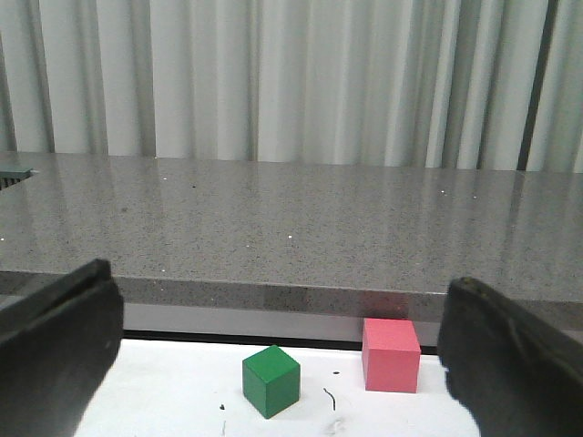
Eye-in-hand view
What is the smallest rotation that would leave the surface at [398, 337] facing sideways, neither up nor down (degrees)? 89°
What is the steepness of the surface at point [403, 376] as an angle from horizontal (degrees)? 90°
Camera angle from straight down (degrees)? 68°
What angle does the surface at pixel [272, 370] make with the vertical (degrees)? 89°
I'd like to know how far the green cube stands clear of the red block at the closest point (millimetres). 78mm
